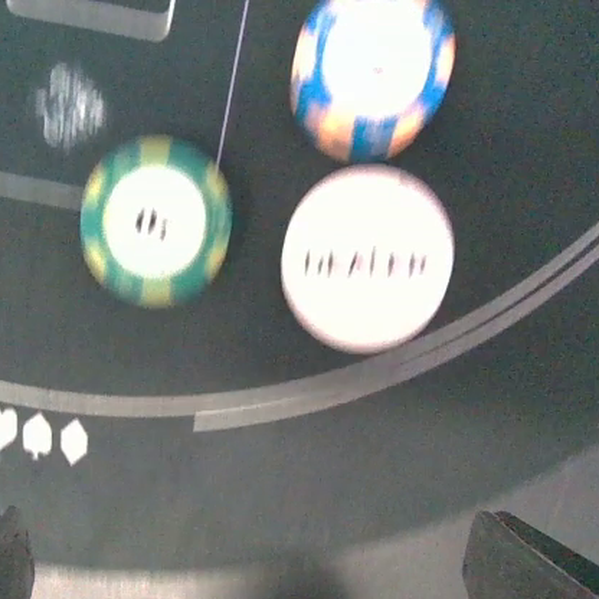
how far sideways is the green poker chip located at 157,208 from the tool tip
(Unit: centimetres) 2.4 left
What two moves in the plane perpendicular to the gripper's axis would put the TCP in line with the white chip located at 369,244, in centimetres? 3.4 right and 2.9 up
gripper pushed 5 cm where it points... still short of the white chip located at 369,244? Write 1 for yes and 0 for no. 1
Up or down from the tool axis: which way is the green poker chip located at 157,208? up
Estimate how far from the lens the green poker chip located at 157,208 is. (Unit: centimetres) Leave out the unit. 14.7
